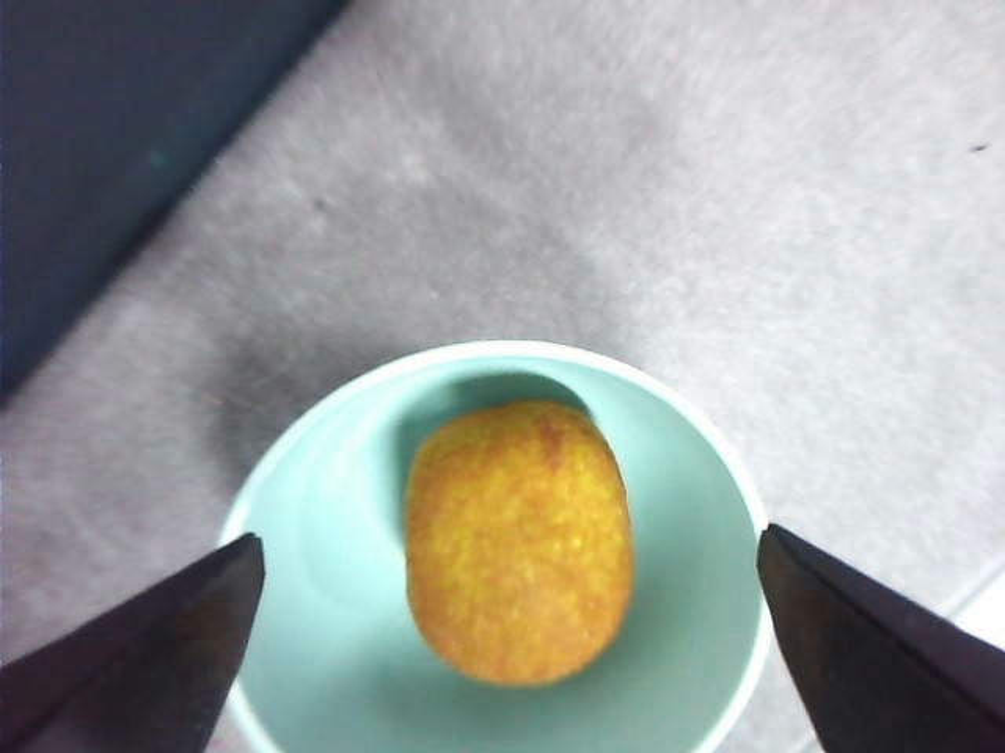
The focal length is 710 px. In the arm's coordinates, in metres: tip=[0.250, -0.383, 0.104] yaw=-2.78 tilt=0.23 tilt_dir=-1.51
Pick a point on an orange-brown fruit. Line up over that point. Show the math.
Orange-brown fruit: pixel (518, 538)
Where the gripper would land: (507, 486)
Error right in the picture ≈ 0.003 m
Error up in the picture ≈ -0.012 m
Picture right, in the arm's axes = (cos(yaw), sin(yaw)) = (cos(-2.78), sin(-2.78)) = (-0.935, -0.354)
Picture up, in the arm's axes = (-sin(yaw), cos(yaw)) = (0.354, -0.935)
Move = error right × picture right + error up × picture up = 0.003 × (-0.935, -0.354) + (-0.012) × (0.354, -0.935) = (-0.007, 0.010) m
Target = tip + move = (0.250, -0.383) + (-0.007, 0.010) = (0.243, -0.373) m
Distance to move = √((-0.007)² + 0.010²) = 0.012 m
Lined up to begin with (within 0.02 m)? 0.012 < 0.02, so yes
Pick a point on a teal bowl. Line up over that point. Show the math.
Teal bowl: pixel (332, 520)
Where the gripper would land: (507, 486)
Error right in the picture ≈ -0.044 m
Error up in the picture ≈ -0.017 m
Picture right, in the arm's axes = (cos(yaw), sin(yaw)) = (cos(-2.78), sin(-2.78)) = (-0.935, -0.354)
Picture up, in the arm's axes = (-sin(yaw), cos(yaw)) = (0.354, -0.935)
Move = error right × picture right + error up × picture up = -0.044 × (-0.935, -0.354) + (-0.017) × (0.354, -0.935) = (0.035, 0.031) m
Target = tip + move = (0.250, -0.383) + (0.035, 0.031) = (0.285, -0.352) m
Distance to move = √(0.035² + 0.031²) = 0.047 m
Lined up to begin with (within 0.02 m)? 0.047 ≥ 0.02, so no
